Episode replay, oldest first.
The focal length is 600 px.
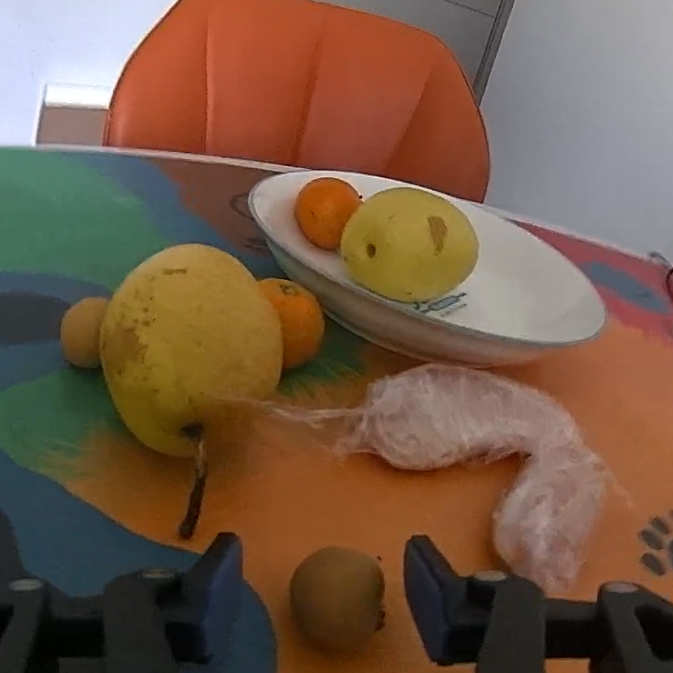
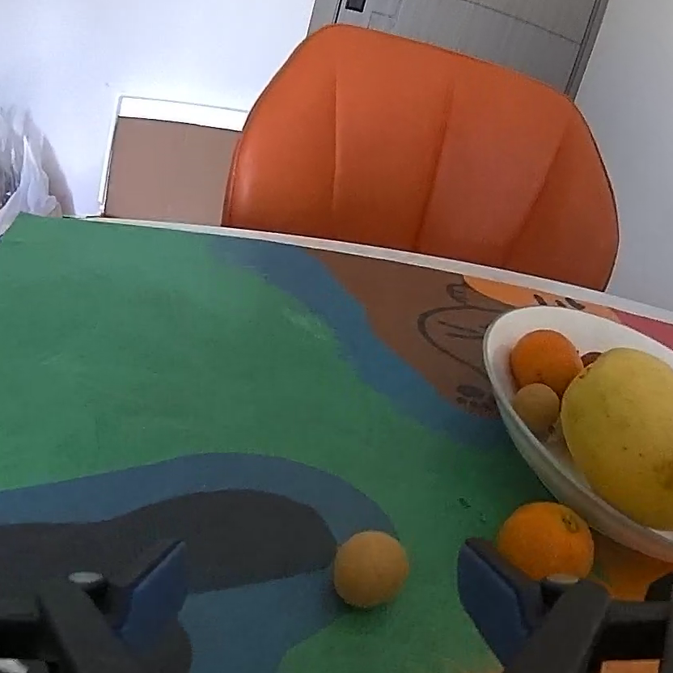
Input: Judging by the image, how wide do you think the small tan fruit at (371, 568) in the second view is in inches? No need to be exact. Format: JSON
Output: {"estimate_in": 1}
